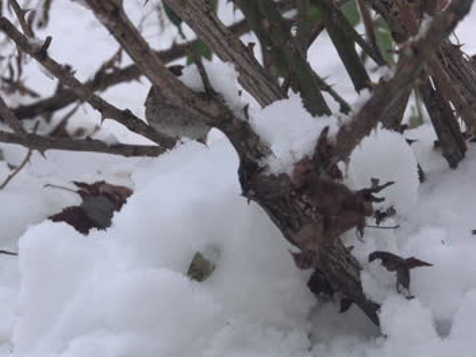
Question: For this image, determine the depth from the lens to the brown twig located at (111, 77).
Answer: 79.5 cm

